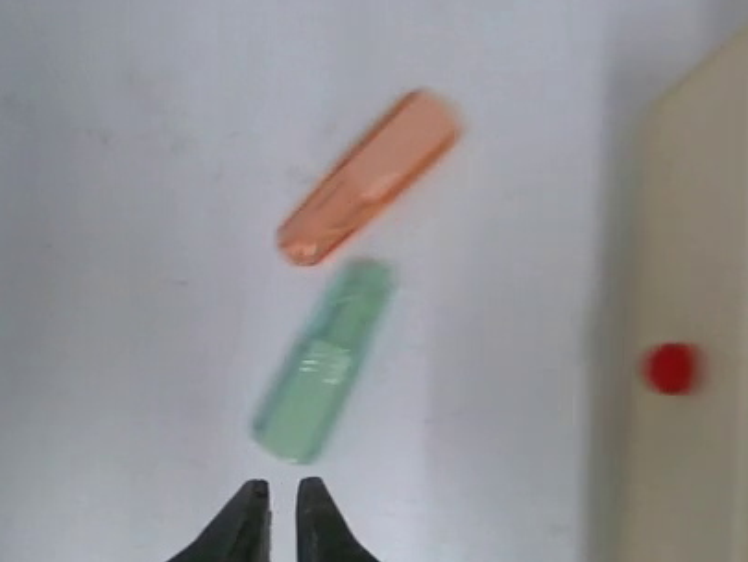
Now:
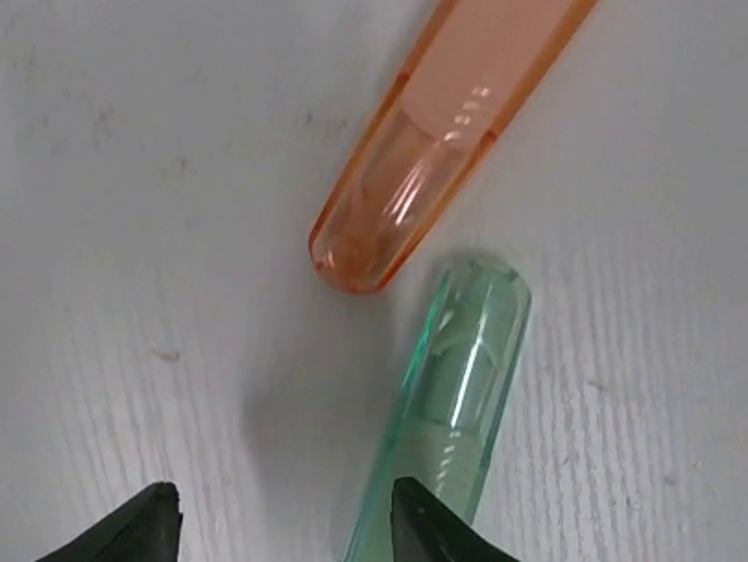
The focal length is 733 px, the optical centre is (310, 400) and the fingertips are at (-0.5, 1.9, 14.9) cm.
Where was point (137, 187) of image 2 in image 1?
[188, 184]
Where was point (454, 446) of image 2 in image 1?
[339, 358]
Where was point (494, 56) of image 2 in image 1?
[393, 162]
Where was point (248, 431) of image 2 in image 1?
[219, 333]
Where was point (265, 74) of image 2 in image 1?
[272, 144]
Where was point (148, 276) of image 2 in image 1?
[182, 234]
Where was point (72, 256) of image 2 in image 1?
[141, 213]
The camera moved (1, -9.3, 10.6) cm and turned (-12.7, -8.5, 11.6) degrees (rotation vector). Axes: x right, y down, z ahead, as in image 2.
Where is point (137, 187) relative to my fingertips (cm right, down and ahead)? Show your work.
In image 1: (188, 184)
Lens distortion: small
With the camera's turn undone = (188, 184) rotated by (12.7, 8.5, -11.6) degrees = (230, 20)
Shift in y = 20 - 187 = -167 px
Pixels from centre = 20 - 400 = -380 px
Depth = (focal length · move down - pixels from centre · move ahead) / shift = (733 · (-9.3) - (-380) · 10.6) / (-167) = (-6816.9 - (-4028)) / (-167) = -2788.9 / (-167) = 16.7 cm
Right of the camera = (x - centre x) · depth / focal length = (137 - 310) · 16.7 / 733 = -3.9 cm
Down from the camera = (y - centre y) · depth / focal length = (187 - 400) · 16.7 / 733 = -4.9 cm
From the fingertips = (right, down, depth) - fingertips = (-3.9, -4.9, 16.7) - (-0.5, 1.9, 14.9) = (-3.4, -6.8, 1.8) cm
If I closed now, would that point be between the fingertips? no
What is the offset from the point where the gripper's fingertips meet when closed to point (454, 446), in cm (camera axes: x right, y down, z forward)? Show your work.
In image 1: (339, 358)
Lens distortion: small
With the camera's turn undone = (339, 358) rotated by (12.7, 8.5, -11.6) degrees = (426, 172)
Shift in y = 172 - 446 = -274 px
Pixels from centre = 172 - 400 = -228 px
Depth = (focal length · move down - pixels from centre · move ahead) / shift = (733 · (-9.3) - (-228) · 10.6) / (-274) = (-6816.9 - (-2416.8)) / (-274) = -4400.1 / (-274) = 16.1 cm
Right of the camera = (x - centre x) · depth / focal length = (454 - 310) · 16.1 / 733 = 3.2 cm
Down from the camera = (y - centre y) · depth / focal length = (446 - 400) · 16.1 / 733 = 1.0 cm
From the fingertips = (right, down, depth) - fingertips = (3.2, 1.0, 16.1) - (-0.5, 1.9, 14.9) = (3.7, -0.9, 1.2) cm
If I closed now, would that point be between the fingertips? maybe
